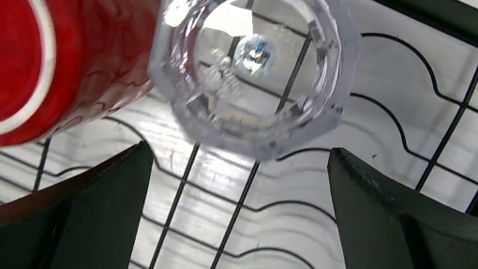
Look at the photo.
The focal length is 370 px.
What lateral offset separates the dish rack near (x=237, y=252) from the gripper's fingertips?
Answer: 0.4cm left
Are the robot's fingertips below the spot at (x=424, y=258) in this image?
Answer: no
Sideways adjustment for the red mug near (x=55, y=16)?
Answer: 6.0cm left
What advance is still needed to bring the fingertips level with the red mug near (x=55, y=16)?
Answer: 1.9cm
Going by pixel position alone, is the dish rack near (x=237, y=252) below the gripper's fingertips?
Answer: yes
